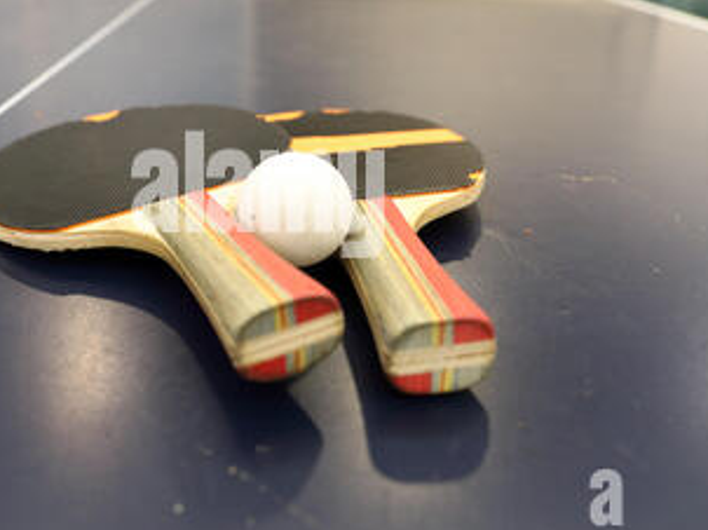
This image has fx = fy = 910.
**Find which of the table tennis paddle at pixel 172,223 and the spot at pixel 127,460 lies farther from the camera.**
table tennis paddle at pixel 172,223

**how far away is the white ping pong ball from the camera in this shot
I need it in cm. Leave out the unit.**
31.5

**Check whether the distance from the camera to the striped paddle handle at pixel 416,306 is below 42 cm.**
yes

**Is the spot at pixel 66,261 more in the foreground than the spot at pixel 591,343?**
no

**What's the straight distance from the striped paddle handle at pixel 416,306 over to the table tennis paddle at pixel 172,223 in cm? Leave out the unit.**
10.2

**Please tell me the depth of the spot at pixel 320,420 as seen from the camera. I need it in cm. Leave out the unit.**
26.8

